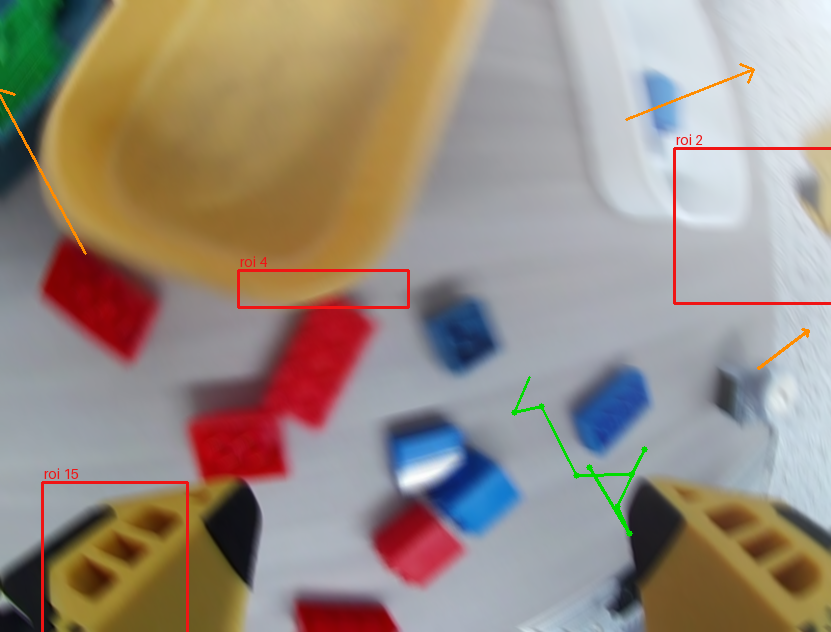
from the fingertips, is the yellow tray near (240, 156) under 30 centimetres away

Yes

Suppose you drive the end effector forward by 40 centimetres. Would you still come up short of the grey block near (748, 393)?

No

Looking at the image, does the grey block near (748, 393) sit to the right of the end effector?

Yes

